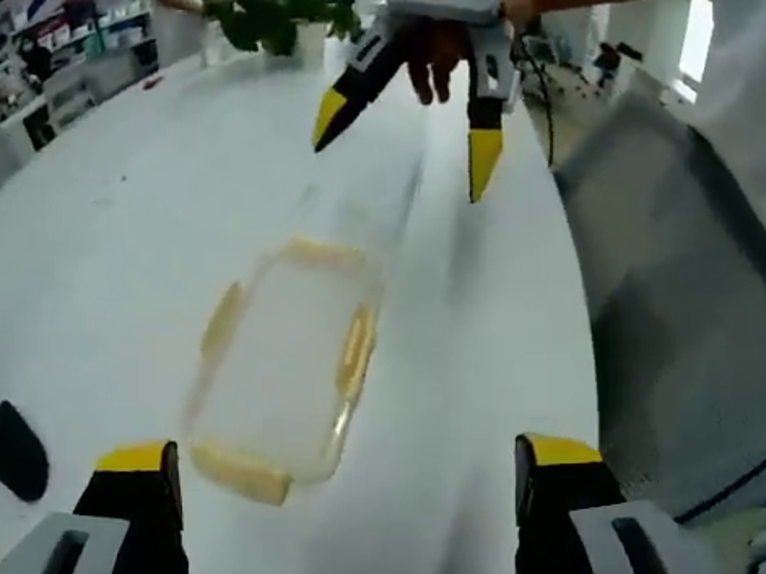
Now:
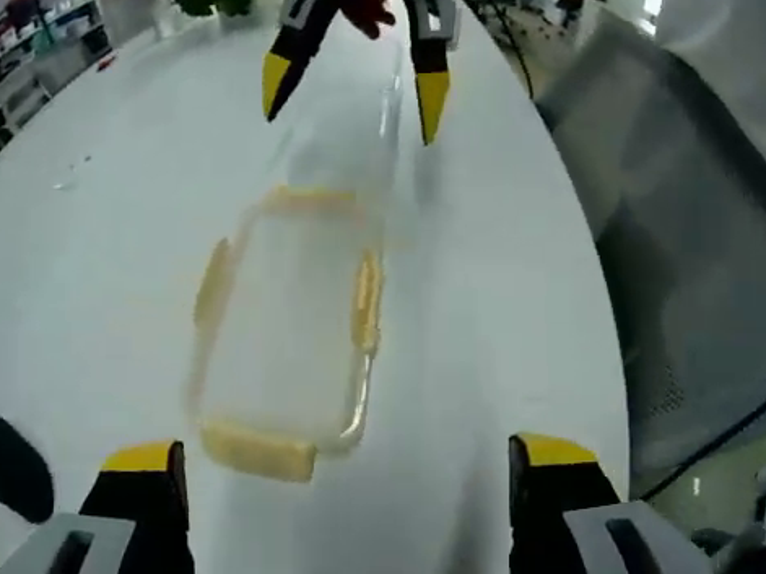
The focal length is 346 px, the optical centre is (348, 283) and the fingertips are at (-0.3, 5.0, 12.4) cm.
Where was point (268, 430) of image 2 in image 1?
[251, 456]
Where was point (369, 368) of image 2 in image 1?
[349, 414]
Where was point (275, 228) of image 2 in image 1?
[286, 276]
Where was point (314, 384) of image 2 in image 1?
[298, 421]
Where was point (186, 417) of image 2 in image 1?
[180, 433]
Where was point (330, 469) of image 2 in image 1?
[304, 497]
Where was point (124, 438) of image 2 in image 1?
[123, 436]
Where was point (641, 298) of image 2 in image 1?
[630, 380]
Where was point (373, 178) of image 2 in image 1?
[383, 238]
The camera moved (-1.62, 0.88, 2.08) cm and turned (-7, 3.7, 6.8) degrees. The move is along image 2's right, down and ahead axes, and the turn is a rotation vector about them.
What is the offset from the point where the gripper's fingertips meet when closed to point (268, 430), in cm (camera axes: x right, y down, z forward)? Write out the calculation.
Match in image 1: (251, 456)
Lens distortion: too large to triangulate
Estimated depth ≈ 18.0 cm
Right of the camera ≈ -4.6 cm
Down from the camera ≈ 8.3 cm
From the fingertips = (right, down, depth) - fingertips = (-4.6, 8.3, 18.0) - (-0.3, 5.0, 12.4) = (-4.3, 3.3, 5.6) cm
Would closing now pinch that exact spot? no
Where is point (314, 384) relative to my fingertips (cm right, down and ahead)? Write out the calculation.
Match in image 1: (298, 421)
Lens distortion: small
Without the rotation = (298, 421) rotated by (7, -3.7, -6.8) degrees = (291, 381)
Shift in x = 291 - 314 = -23 px
Pixels from centre = 291 - 348 = -57 px
Depth = (focal length · move right - pixels from centre · move ahead) / shift = (346 · (-1.62) - (-57) · 2.08) / (-23) = (-560.52 - (-118.56)) / (-23) = -441.96 / (-23) = 19.2 cm
Right of the camera ≈ -2.0 cm
Down from the camera ≈ 5.8 cm
From the fingertips = (right, down, depth) - fingertips = (-2.0, 5.8, 19.2) - (-0.3, 5.0, 12.4) = (-1.7, 0.8, 6.8) cm
Would closing now pinch that exact spot? no
